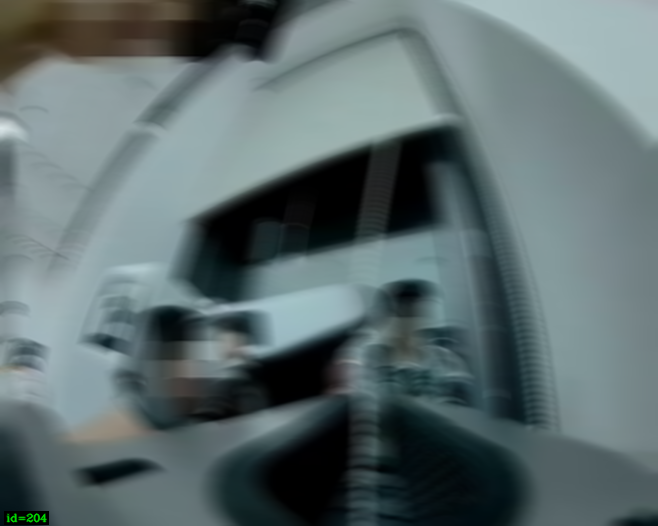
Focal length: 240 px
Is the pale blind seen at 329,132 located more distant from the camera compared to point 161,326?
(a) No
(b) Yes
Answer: (b)
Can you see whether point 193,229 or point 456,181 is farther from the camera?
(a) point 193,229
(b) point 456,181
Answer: (a)
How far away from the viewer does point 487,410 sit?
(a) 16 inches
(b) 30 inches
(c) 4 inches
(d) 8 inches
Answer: (d)
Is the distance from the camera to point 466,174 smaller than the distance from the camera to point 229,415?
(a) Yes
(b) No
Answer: (b)
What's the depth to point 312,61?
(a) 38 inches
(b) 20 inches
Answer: (a)
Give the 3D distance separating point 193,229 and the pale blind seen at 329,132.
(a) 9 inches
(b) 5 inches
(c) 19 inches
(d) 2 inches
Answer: (c)
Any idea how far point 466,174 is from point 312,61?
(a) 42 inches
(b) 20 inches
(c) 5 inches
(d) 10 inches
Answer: (a)
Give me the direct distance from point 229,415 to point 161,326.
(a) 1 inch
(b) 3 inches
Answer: (b)
